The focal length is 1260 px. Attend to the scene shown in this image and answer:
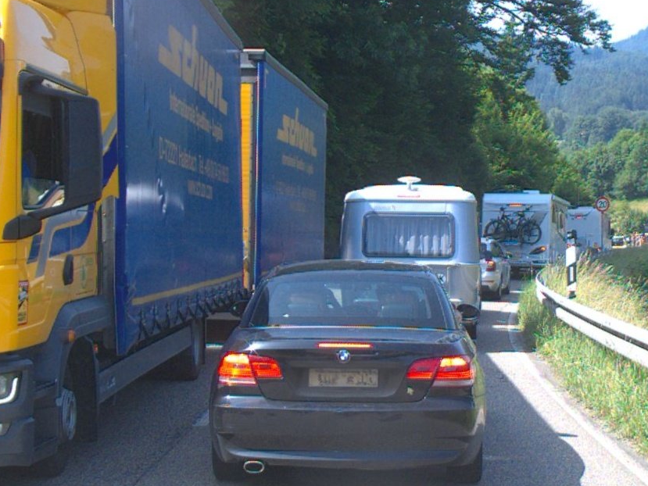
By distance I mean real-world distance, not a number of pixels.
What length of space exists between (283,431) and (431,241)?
10137 mm

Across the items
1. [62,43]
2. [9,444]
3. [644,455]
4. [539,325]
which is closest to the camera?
[9,444]

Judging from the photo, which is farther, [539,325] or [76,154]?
[539,325]

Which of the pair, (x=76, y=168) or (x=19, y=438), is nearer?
(x=19, y=438)

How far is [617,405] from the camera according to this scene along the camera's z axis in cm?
1077

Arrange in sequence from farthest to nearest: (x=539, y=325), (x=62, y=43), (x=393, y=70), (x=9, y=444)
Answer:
1. (x=393, y=70)
2. (x=539, y=325)
3. (x=62, y=43)
4. (x=9, y=444)

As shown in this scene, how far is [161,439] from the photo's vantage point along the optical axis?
9807mm

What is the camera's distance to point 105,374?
934 centimetres

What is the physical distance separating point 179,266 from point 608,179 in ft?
131

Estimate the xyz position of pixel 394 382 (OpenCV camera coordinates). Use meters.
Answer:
(0.41, 0.77, 7.28)

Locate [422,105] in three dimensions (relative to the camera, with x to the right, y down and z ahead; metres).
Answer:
(4.42, -5.85, 56.22)

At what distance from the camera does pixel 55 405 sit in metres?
8.23

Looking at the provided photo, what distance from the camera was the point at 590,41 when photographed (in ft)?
243

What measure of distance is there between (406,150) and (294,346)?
52744 millimetres

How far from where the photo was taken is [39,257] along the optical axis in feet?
25.4

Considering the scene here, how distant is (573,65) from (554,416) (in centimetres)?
6398

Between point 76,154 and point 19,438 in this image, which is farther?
point 76,154

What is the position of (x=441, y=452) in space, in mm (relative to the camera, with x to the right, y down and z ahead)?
(672, 1150, 7216)

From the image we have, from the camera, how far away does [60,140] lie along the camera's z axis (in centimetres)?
881

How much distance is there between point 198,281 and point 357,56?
3126 centimetres

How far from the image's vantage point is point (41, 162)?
870 centimetres

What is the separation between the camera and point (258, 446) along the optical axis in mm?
7318

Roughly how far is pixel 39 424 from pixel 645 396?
5113 mm
